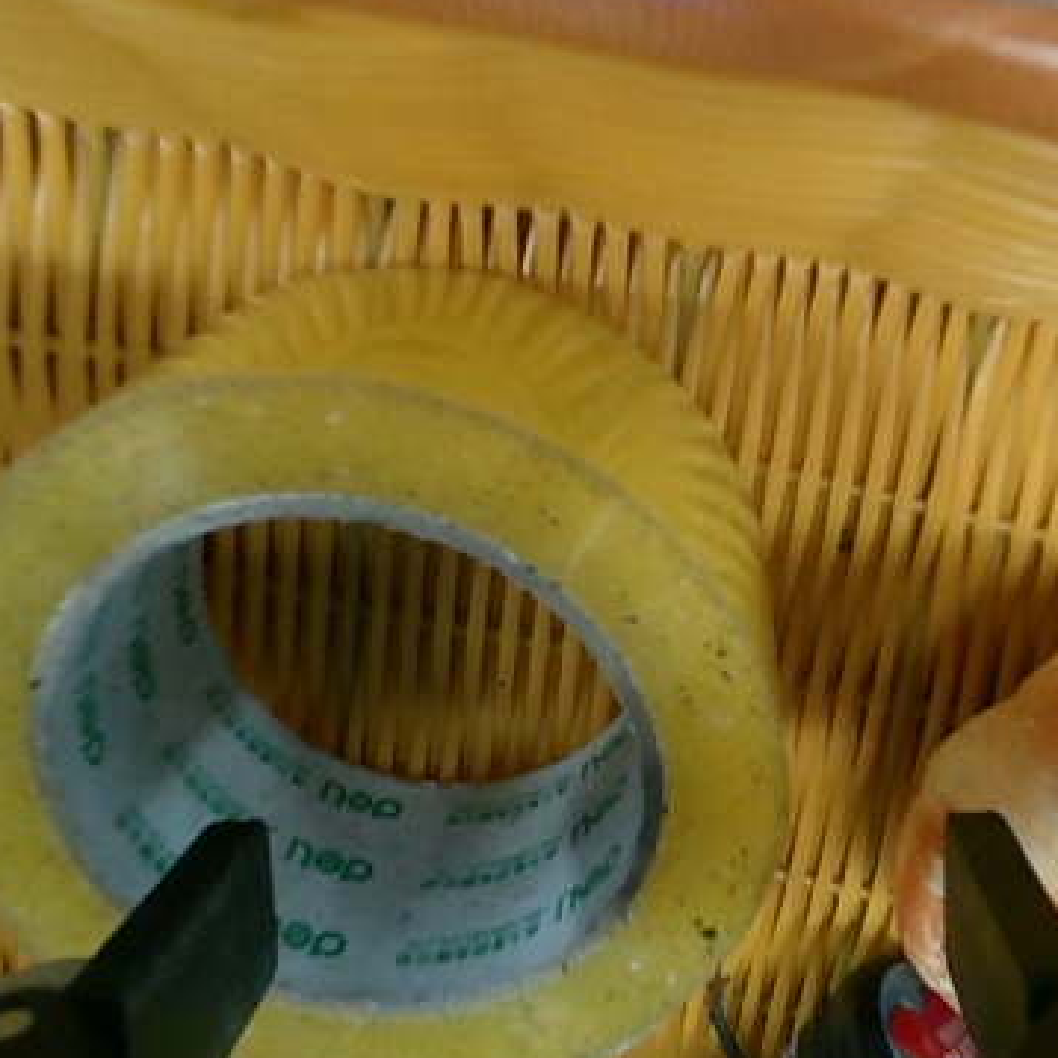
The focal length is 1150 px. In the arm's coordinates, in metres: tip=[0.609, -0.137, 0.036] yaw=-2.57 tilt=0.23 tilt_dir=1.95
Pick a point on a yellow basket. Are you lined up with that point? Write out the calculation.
Yellow basket: pixel (1050, 308)
Going straight down, the gripper lands at: (611, 831)
Error right in the picture ≈ 0.063 m
Error up in the picture ≈ 0.070 m
Picture right, in the arm's axes = (cos(yaw), sin(yaw)) = (cos(-2.57), sin(-2.57)) = (-0.841, -0.541)
Picture up, in the arm's axes = (-sin(yaw), cos(yaw)) = (0.541, -0.841)
Move = error right · picture right + error up · picture up = 0.063 · (-0.841, -0.541) + 0.070 · (0.541, -0.841) = (-0.015, -0.093) m
New position = tip + move = (0.609, -0.137) + (-0.015, -0.093) = (0.594, -0.230) m
Distance to move = √((-0.015)² + (-0.093)²) = 0.094 m
Lined up (within 0.02 m)? 0.094 ≥ 0.02, so no
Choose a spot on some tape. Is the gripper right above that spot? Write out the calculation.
Tape: pixel (486, 935)
Going straight down, the gripper lands at: (611, 831)
Error right in the picture ≈ -0.020 m
Error up in the picture ≈ -0.019 m
Picture right, in the arm's axes = (cos(yaw), sin(yaw)) = (cos(-2.57), sin(-2.57)) = (-0.841, -0.541)
Picture up, in the arm's axes = (-sin(yaw), cos(yaw)) = (0.541, -0.841)
Move = error right · picture right + error up · picture up = -0.020 · (-0.841, -0.541) + (-0.019) · (0.541, -0.841) = (0.007, 0.027) m
New position = tip + move = (0.609, -0.137) + (0.007, 0.027) = (0.616, -0.110) m
Distance to move = √(0.007² + 0.027²) = 0.028 m
Lined up (within 0.02 m)? 0.028 ≥ 0.02, so no
